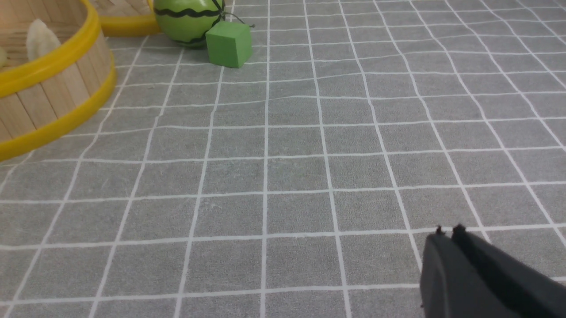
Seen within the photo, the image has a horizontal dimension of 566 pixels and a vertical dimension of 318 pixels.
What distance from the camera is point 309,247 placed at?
25.8cm

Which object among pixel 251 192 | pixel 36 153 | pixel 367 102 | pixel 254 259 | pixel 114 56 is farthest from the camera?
pixel 114 56

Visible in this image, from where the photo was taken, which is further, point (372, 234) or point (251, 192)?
point (251, 192)

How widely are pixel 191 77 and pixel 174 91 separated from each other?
0.03 m

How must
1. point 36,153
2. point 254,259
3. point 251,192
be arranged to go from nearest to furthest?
point 254,259 < point 251,192 < point 36,153

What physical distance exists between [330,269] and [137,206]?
0.14 metres

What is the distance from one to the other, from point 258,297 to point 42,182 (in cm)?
19.3

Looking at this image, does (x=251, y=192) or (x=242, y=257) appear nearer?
(x=242, y=257)

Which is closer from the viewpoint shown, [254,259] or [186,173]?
[254,259]

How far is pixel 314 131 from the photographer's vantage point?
1.134 ft

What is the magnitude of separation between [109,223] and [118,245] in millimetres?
22

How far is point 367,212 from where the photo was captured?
0.916 ft

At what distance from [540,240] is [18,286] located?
0.33 metres

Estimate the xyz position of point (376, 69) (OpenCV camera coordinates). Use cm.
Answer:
(8.9, -10.2, 42.2)

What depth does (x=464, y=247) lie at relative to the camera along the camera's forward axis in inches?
3.92

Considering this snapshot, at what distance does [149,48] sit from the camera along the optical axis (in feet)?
1.50

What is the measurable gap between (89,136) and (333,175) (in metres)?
0.21

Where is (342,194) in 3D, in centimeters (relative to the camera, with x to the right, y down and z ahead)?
(3.7, 2.0, 29.2)

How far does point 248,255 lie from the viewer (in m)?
0.26

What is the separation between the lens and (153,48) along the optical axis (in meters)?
0.46

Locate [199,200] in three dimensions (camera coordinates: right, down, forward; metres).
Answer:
(-0.066, 0.025, 0.289)

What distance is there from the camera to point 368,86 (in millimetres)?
397

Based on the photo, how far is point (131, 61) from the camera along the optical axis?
438 mm
